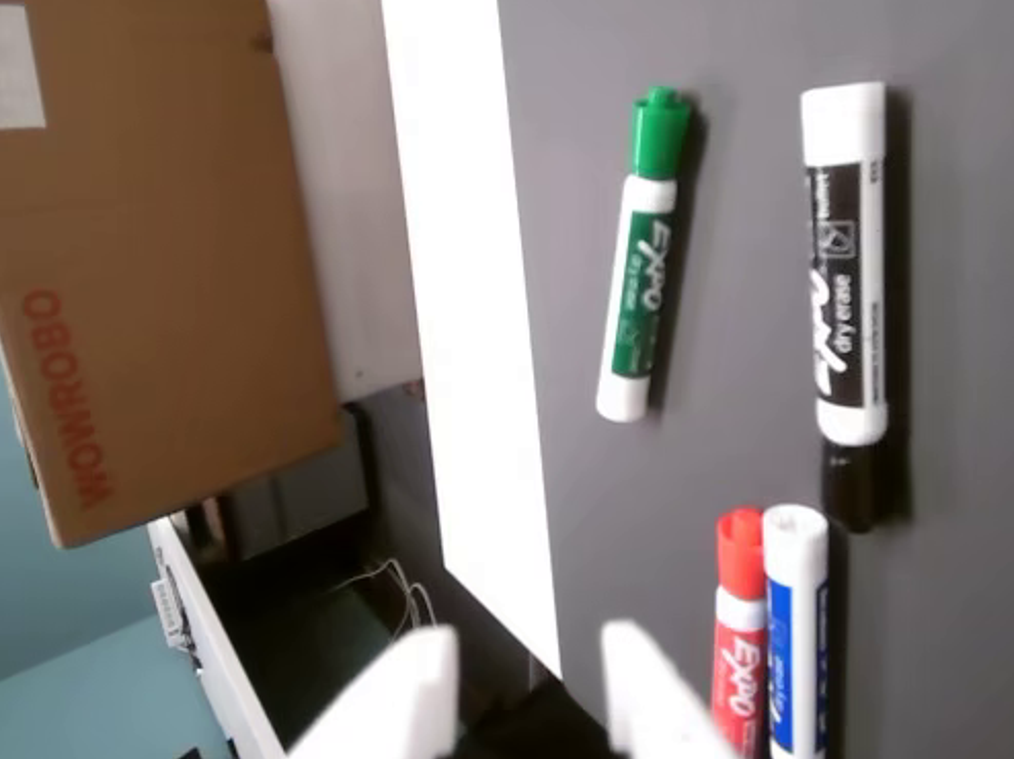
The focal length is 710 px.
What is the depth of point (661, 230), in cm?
23.8
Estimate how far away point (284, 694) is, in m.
2.65
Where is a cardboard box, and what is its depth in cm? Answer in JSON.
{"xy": [109, 109], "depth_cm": 54.5}
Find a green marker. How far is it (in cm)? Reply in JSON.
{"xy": [661, 117], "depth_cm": 22.3}
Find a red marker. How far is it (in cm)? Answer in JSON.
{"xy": [739, 600], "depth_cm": 23.6}
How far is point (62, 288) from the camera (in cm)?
53.4
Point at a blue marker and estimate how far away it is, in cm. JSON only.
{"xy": [793, 528], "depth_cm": 22.1}
